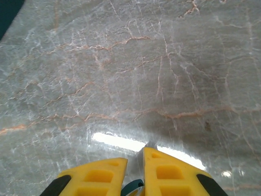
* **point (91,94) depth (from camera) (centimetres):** 13.1
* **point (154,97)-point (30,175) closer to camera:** point (154,97)
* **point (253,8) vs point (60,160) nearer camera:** point (253,8)
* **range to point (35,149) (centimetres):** 16.8
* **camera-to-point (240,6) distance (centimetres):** 8.6
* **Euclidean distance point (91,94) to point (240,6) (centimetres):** 11.3
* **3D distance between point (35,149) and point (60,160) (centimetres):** 3.5
